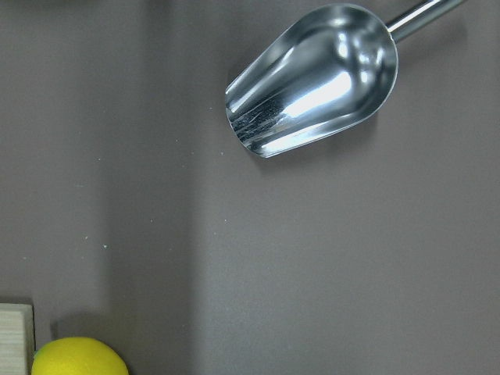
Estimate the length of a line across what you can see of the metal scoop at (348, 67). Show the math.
Real span ≈ 9.8 cm
Endpoints: (300, 18), (382, 103)
Span in the image = √((382 − 300)² + (103 − 18)²) = 118 px
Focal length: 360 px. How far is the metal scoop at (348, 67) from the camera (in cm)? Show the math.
Distance = focal length × real span ÷ span in the image = 360 × 9.8 ÷ 118 = 29.9 cm
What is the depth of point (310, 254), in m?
0.347
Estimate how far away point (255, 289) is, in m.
0.350
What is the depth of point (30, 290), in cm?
35.3
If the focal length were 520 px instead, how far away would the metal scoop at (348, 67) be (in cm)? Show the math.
Distance = focal length × real span ÷ span in the image = 520 × 9.8 ÷ 118 = 43.2 cm
